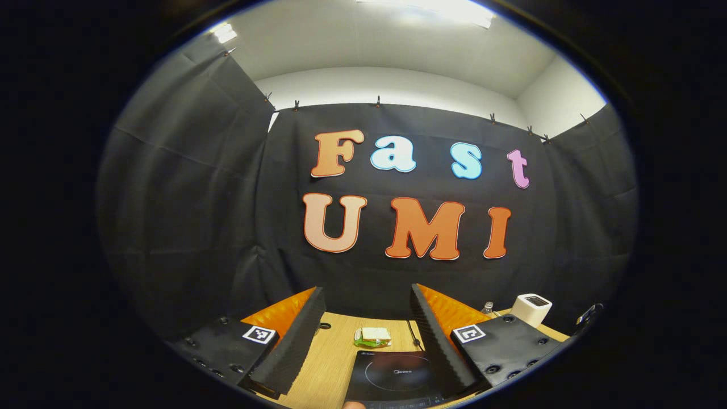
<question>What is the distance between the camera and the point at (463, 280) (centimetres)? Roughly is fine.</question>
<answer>roughly 73 cm</answer>
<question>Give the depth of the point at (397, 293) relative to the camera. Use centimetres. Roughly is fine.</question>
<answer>roughly 78 cm</answer>
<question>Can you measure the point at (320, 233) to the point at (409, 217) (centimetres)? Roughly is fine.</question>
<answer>roughly 43 cm</answer>
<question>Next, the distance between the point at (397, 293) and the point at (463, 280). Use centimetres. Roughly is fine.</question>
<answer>roughly 34 cm</answer>
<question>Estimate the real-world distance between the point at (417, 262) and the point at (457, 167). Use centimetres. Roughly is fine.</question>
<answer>roughly 56 cm</answer>
